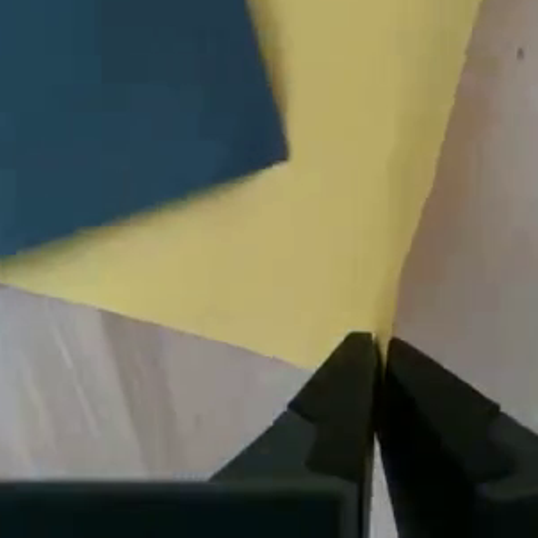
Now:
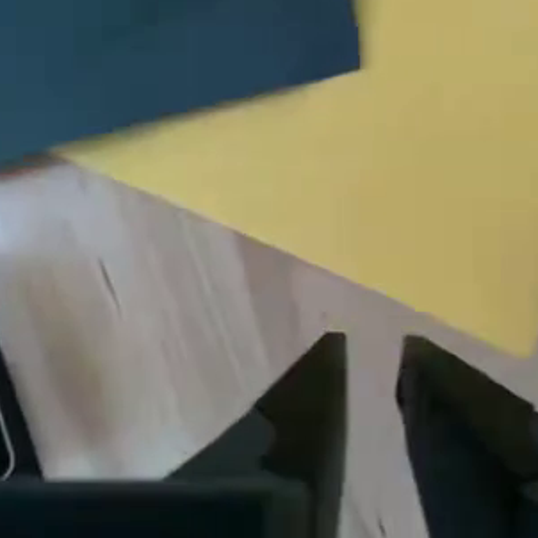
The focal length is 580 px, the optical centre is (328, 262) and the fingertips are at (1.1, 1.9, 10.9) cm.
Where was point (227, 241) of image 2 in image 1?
[97, 336]
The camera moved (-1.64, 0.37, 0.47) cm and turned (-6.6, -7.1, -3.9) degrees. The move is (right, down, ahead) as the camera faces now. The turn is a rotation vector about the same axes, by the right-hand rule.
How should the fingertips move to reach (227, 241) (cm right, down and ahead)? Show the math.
In image 1: (97, 336)
Lens distortion: small
With the camera's turn undone = (97, 336) rotated by (6.6, 7.1, 3.9) degrees = (176, 254)
Disparity in x = 176 - 227 = -51 px
Pixels from centre = 176 - 328 = -152 px
Depth = (focal length × move right - pixels from centre × move ahead) / disparity = (580 × (-1.64) - (-152) × 0.47) / (-51) = (-951.2 - (-71.44)) / (-51) = -879.76 / (-51) = 17.3 cm
Right of the camera = (x - centre x) × depth / focal length = (227 - 328) × 17.3 / 580 = -3.0 cm
Down from the camera = (y - centre y) × depth / focal length = (241 - 262) × 17.3 / 580 = -0.6 cm
From the fingertips = (right, down, depth) - fingertips = (-3.0, -0.6, 17.3) - (1.1, 1.9, 10.9) = (-4.1, -2.5, 6.4) cm
Would closing now pinch that exact spot? no
